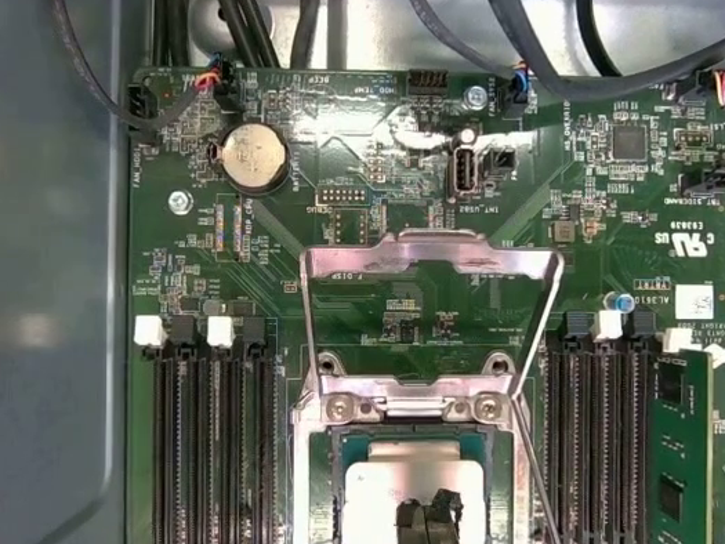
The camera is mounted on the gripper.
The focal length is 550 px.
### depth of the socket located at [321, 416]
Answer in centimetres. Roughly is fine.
17

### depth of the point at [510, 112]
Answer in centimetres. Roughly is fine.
18

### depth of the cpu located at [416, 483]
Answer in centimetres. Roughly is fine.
16

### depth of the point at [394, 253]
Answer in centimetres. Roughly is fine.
12

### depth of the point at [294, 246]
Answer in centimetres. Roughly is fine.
18

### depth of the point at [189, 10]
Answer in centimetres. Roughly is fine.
20

